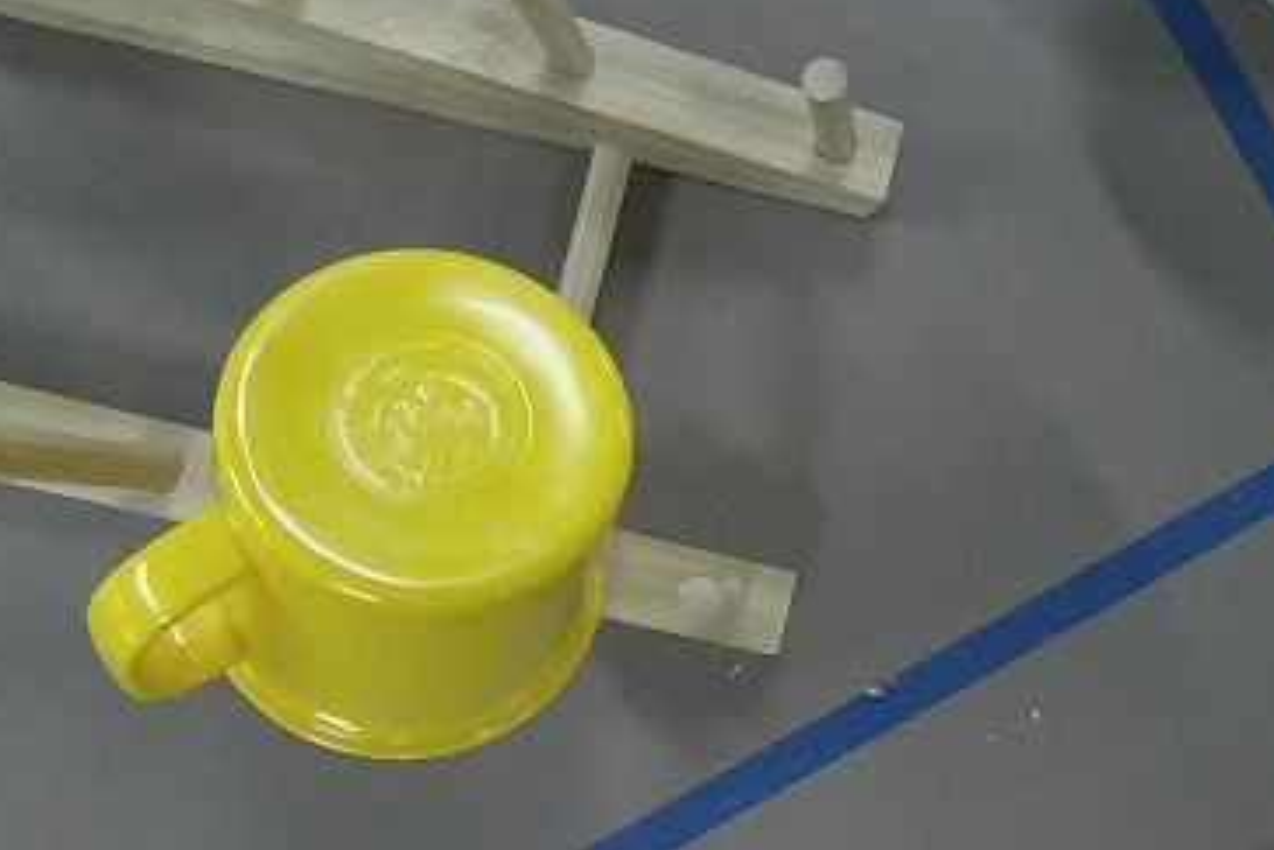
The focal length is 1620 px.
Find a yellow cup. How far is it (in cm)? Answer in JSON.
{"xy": [390, 578], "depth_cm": 24.9}
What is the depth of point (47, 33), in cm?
37.5
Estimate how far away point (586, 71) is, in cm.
33.5
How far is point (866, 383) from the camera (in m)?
0.365
